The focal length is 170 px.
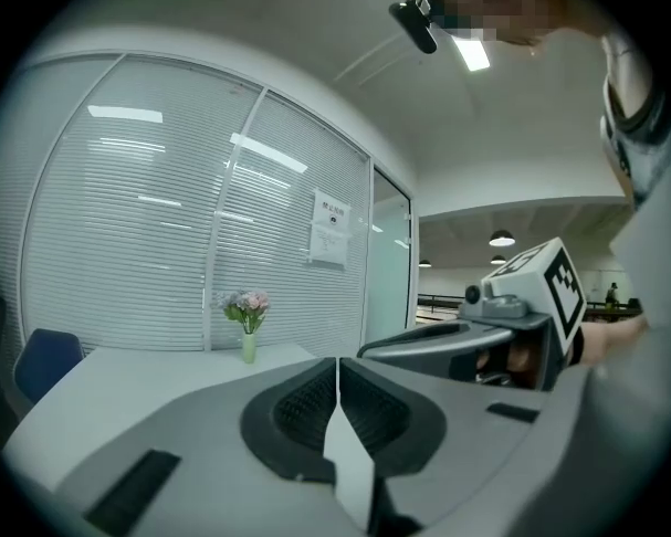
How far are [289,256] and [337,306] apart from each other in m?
0.502

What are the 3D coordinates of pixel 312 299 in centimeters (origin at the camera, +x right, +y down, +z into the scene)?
(-14.7, 20.0, 103.2)

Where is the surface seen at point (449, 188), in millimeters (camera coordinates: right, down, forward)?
(1528, -1093, 1867)

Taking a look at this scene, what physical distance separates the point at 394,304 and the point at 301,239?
4.382 ft

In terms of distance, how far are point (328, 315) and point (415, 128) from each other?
123.20 inches

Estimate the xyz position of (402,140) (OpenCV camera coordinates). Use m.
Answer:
(1.009, -1.931, 2.057)

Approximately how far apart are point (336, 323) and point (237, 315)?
73.3cm

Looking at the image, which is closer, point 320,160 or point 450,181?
point 320,160

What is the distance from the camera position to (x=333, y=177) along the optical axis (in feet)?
3.882

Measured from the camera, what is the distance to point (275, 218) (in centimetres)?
89.2

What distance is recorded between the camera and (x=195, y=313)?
607 mm

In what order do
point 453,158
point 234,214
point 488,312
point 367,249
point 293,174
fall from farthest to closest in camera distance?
1. point 453,158
2. point 367,249
3. point 293,174
4. point 234,214
5. point 488,312

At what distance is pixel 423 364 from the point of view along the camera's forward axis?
0.280 feet

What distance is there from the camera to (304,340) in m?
0.979

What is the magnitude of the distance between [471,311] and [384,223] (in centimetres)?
173.1

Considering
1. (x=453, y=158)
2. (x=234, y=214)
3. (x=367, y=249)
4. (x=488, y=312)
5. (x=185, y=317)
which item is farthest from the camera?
(x=453, y=158)

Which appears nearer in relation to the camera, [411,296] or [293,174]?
[293,174]

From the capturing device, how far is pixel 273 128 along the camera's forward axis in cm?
86.2

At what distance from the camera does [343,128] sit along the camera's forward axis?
126.3 centimetres

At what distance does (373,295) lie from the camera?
1.545 metres

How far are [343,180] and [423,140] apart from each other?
7.174 feet

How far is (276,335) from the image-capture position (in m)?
0.864
